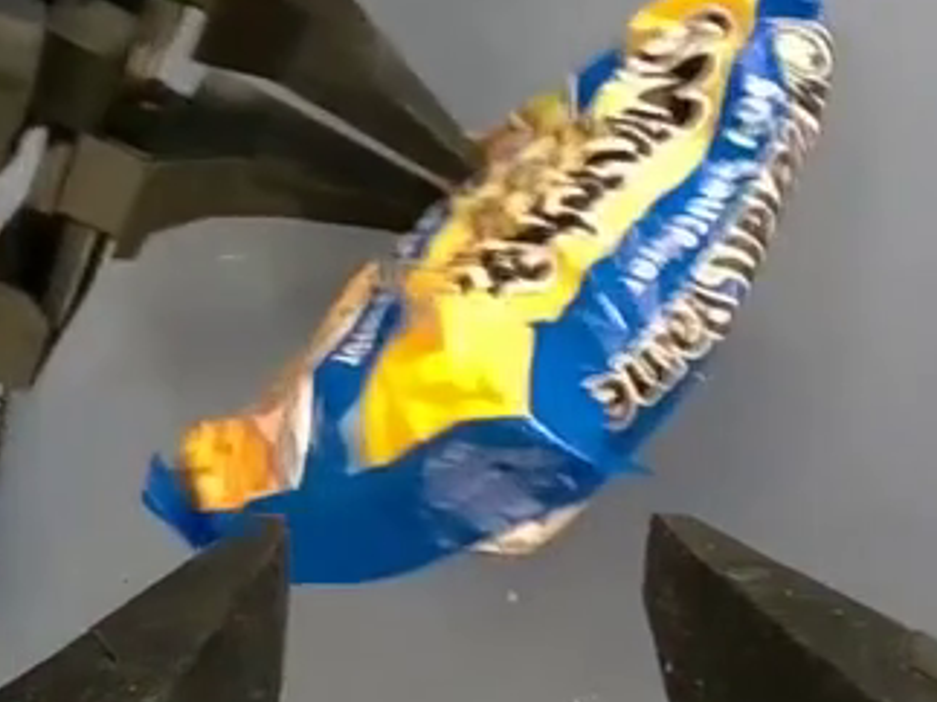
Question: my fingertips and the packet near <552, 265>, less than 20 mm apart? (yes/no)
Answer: No.

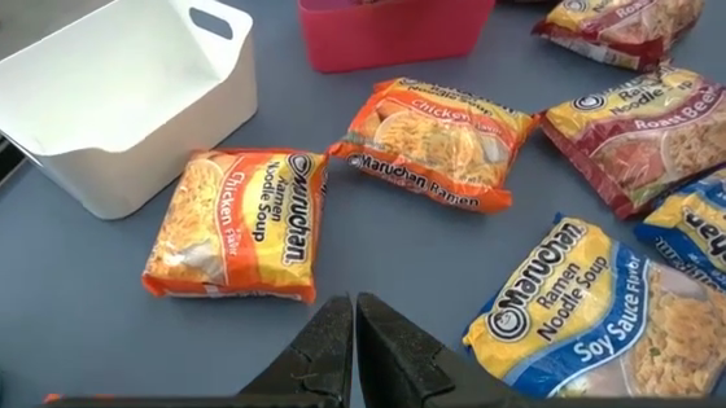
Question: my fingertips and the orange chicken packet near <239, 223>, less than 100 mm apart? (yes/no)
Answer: No.

